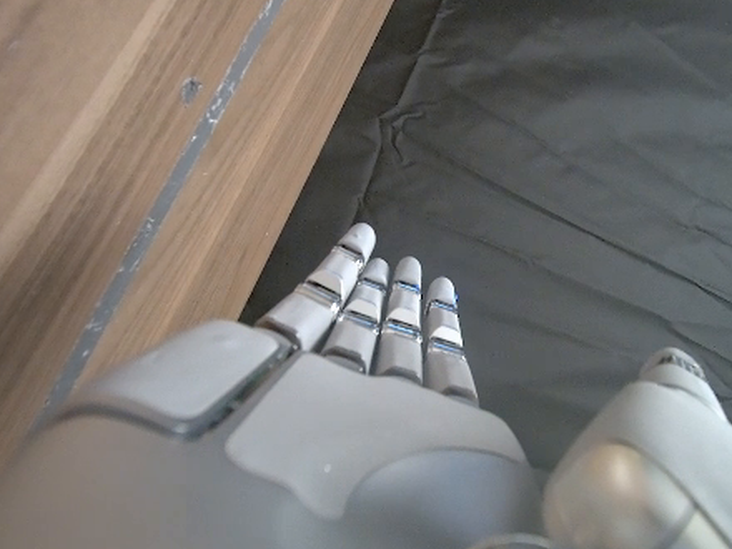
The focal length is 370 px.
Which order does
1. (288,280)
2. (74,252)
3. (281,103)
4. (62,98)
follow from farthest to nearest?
(288,280)
(281,103)
(74,252)
(62,98)

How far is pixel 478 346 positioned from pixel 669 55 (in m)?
0.65

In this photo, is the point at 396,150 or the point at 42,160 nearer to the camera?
the point at 42,160

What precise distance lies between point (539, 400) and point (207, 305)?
1.528ft

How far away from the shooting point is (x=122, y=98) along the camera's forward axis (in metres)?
0.21

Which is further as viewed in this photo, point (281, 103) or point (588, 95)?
point (588, 95)

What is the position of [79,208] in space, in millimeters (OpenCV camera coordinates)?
(-136, -29, 211)

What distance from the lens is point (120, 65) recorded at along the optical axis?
199 mm

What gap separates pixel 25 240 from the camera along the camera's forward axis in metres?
0.19

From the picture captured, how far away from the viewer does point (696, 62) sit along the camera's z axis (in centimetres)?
63.2

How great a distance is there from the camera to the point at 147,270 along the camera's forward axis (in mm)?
283

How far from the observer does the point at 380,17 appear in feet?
1.88

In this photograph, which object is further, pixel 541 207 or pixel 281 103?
pixel 541 207

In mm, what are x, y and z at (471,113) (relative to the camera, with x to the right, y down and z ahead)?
(174, -241, 589)

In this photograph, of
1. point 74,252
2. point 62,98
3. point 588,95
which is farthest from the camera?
point 588,95

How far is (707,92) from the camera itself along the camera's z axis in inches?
24.67

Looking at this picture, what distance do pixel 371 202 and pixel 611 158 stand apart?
437 millimetres

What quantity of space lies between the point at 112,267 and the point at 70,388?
0.07 metres

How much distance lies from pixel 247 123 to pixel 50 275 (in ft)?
0.58

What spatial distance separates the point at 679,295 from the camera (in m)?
0.56

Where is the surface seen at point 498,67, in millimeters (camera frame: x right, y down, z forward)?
(225, -322, 604)

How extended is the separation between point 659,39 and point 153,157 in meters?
0.86

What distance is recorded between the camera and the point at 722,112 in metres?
0.62
